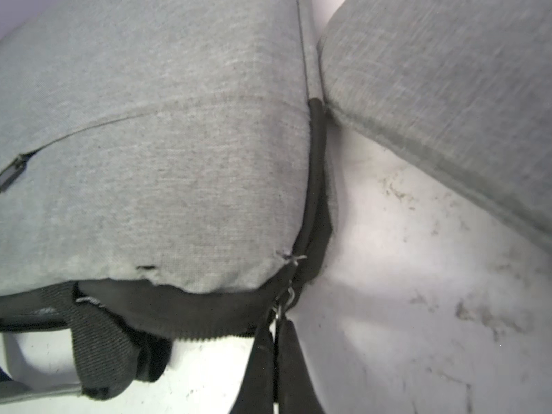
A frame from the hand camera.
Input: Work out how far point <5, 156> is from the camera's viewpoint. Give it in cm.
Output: Its depth is about 14 centimeters.
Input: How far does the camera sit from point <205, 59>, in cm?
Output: Estimated at 11 centimeters.
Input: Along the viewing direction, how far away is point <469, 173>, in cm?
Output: About 8 centimeters.
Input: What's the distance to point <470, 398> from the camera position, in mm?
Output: I'd say 86 millimeters.
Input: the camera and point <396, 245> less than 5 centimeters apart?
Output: no
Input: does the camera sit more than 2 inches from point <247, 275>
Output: yes
